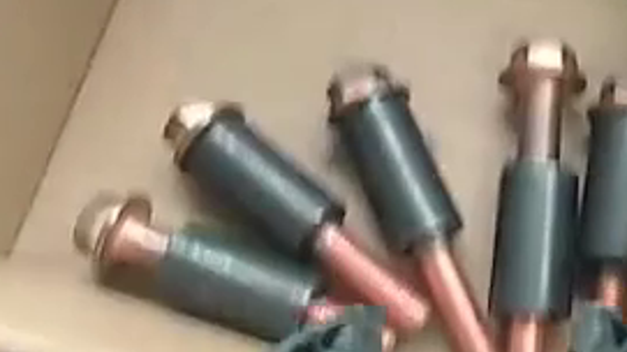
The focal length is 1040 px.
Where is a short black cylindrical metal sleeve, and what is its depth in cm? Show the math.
Pixel: (533, 279)
Edges: (530, 313), (538, 160)
Apparent span = sqrt((538 - 530)^2 + (313 - 160)^2) = 153 px
True span: about 3.3 cm
Depth = focal length * true span / apparent span = 1040 * 3.3 / 153 = 22.4 cm
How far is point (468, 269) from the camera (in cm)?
23.9
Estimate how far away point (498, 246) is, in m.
0.228
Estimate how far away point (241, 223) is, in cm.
24.5
